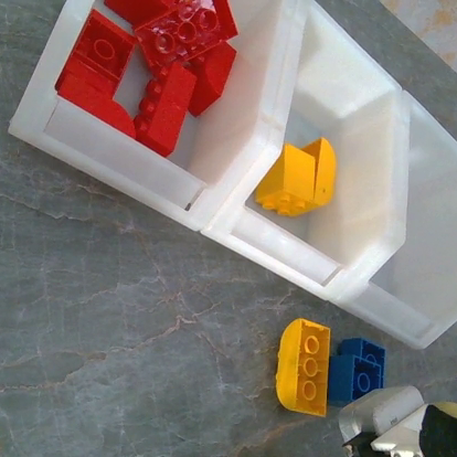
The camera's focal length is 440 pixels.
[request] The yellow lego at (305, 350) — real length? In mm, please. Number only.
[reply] 63
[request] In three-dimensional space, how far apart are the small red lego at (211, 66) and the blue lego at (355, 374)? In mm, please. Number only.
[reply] 237
